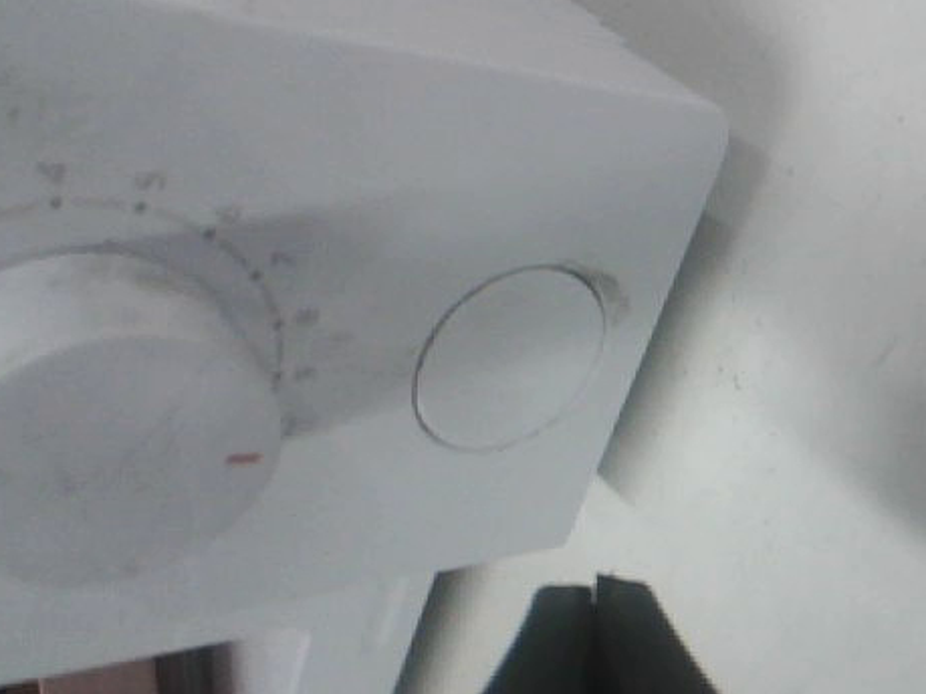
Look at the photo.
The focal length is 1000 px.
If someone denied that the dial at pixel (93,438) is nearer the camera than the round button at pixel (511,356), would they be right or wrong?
wrong

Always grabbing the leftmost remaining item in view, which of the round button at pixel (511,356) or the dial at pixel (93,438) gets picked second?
the round button

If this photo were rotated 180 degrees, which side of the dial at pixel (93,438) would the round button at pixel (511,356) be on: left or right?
left

